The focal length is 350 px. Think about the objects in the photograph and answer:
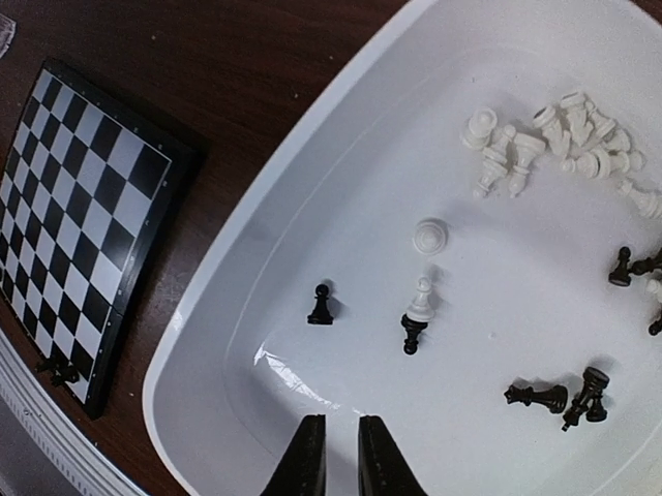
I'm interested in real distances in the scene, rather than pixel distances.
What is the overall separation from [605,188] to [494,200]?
0.252ft

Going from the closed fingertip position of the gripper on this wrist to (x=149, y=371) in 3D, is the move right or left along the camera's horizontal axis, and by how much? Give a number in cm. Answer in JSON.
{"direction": "left", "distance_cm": 10.0}

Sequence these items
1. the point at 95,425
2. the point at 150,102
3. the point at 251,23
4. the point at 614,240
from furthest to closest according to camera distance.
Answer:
the point at 95,425 → the point at 150,102 → the point at 251,23 → the point at 614,240

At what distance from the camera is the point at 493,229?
0.192m

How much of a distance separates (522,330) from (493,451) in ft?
0.289

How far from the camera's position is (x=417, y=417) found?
0.206 m

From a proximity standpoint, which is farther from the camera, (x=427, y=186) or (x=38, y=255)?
(x=38, y=255)

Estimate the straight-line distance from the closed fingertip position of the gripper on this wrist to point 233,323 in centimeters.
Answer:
12.1

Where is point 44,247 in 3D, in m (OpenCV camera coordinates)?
(-0.284, 0.002, 0.259)

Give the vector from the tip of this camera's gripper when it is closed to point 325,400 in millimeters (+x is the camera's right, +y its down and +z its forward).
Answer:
(-9, 49, 127)

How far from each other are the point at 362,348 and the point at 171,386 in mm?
116

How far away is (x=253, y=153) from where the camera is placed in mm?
225

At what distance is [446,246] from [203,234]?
0.162 meters

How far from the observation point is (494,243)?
193mm

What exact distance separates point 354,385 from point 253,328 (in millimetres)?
74

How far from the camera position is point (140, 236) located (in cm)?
23.0

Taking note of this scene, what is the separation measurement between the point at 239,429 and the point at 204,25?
0.304 meters

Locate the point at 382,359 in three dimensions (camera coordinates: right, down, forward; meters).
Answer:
(0.028, 0.071, 0.210)

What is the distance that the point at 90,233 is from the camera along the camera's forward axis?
24.2cm

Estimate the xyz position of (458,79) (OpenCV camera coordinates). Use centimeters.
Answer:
(7.3, -10.0, 18.6)

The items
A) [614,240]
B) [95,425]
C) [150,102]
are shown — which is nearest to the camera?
[614,240]

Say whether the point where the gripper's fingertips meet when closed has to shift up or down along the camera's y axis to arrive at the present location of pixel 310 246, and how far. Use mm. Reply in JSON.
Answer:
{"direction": "up", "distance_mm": 54}

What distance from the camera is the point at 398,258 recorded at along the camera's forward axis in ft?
0.674

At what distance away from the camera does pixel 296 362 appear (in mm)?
222

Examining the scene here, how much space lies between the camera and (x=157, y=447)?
6.35 inches

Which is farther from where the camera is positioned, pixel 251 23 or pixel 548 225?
pixel 251 23

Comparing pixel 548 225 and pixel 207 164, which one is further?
pixel 207 164
